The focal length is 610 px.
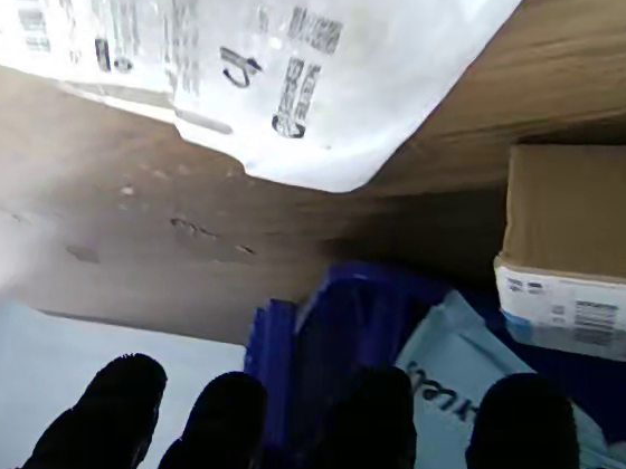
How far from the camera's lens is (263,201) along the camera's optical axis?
31.2 centimetres

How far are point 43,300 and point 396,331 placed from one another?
2.037 feet

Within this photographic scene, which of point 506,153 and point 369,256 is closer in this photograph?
point 506,153

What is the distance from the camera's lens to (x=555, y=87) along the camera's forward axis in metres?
0.20

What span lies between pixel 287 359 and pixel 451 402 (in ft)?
0.25

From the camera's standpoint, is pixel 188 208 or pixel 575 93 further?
pixel 188 208

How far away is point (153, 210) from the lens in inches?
14.45

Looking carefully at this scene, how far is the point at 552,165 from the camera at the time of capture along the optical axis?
22.0 centimetres

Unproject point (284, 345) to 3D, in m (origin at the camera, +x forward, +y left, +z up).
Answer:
(0.303, 0.015, -0.053)

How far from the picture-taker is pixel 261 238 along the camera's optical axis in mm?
358

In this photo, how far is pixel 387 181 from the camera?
27.0cm

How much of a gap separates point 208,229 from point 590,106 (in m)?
0.22

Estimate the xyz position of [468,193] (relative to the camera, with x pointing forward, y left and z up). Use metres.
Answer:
(0.264, -0.059, 0.017)

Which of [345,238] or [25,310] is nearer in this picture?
[345,238]

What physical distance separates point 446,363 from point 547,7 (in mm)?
182

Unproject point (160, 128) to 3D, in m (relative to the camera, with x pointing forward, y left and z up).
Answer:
(0.272, 0.069, 0.048)

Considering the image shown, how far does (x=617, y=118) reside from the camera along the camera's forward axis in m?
0.21

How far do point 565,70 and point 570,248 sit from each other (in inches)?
2.03

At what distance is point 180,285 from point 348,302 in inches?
8.35

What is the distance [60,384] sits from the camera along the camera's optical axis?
820 millimetres

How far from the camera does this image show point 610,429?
1.018 feet

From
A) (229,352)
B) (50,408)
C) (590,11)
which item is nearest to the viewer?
(590,11)

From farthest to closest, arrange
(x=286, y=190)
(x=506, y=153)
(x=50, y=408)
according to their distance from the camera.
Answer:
1. (x=50, y=408)
2. (x=286, y=190)
3. (x=506, y=153)
